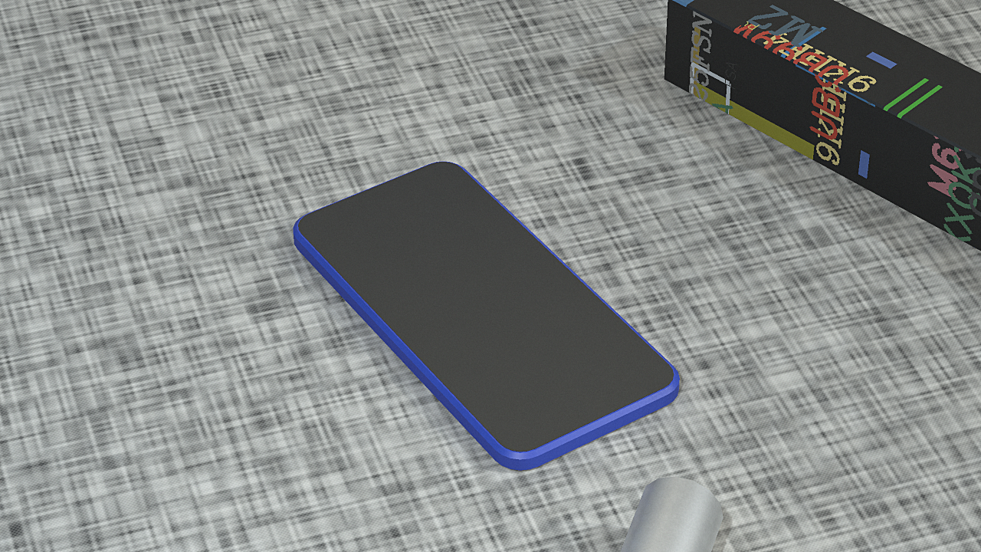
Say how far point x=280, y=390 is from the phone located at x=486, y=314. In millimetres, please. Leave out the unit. 77
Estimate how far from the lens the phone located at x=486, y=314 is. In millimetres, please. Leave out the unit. 876
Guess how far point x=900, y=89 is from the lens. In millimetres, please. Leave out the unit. 920
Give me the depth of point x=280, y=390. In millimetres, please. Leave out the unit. 859
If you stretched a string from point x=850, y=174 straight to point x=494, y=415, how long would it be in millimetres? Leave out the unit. 190
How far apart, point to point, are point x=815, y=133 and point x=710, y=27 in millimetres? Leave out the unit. 58
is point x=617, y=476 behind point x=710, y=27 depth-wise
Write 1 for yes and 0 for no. 0
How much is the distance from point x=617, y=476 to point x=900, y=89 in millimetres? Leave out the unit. 196
